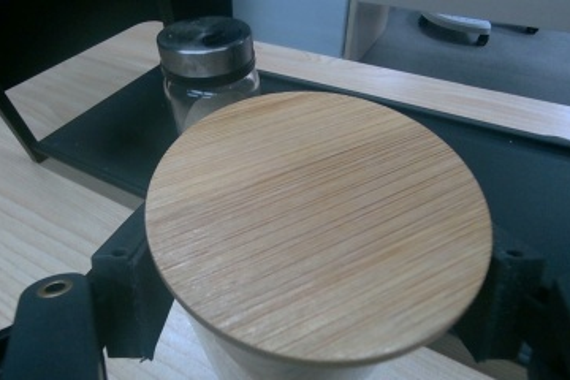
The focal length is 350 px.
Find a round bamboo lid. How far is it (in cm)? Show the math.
Location: (319, 217)
Endpoints: (148, 235), (491, 235)
Apparent size = 491 - 148 = 343 px
Actual size: about 6.7 cm
Distance = focal length * actual size / apparent size = 350 * 6.7 / 343 = 6.8 cm
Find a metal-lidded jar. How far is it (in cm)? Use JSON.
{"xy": [206, 67], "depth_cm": 17.8}
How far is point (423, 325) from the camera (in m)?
0.056
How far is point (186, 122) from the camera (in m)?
0.204
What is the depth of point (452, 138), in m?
0.287
